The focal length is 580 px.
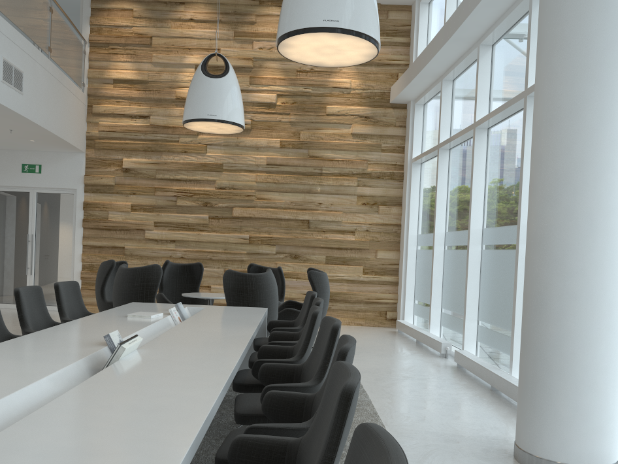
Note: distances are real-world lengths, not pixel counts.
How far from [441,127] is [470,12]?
8.14 ft

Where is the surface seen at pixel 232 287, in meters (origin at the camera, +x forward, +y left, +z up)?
(6.87, 0.90, -0.66)

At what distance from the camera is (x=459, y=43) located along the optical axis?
26.2 feet

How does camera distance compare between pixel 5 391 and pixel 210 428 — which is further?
pixel 210 428

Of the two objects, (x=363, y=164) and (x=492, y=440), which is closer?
(x=492, y=440)

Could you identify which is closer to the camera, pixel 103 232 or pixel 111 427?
pixel 111 427

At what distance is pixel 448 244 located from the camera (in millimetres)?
9082

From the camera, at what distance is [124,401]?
235cm

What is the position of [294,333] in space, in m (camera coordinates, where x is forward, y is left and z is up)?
(5.37, 0.13, -0.95)

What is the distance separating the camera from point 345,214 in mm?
11175

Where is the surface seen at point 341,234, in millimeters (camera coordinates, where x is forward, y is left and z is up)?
(11146, -635, -59)

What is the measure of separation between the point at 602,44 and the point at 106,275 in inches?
257

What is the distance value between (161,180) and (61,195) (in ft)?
6.63

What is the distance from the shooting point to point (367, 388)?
5916 mm

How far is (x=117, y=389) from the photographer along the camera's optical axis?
253 cm

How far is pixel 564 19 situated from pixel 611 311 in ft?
6.24

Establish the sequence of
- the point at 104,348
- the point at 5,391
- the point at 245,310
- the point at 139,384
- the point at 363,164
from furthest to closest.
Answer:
the point at 363,164 → the point at 245,310 → the point at 104,348 → the point at 139,384 → the point at 5,391

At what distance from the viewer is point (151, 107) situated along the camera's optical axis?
11317mm

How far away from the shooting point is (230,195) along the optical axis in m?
11.2

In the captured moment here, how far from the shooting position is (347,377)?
6.43ft

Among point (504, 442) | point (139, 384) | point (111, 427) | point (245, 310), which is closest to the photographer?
point (111, 427)

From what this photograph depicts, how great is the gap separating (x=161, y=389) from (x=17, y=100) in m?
6.86

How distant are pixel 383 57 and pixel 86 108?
577cm
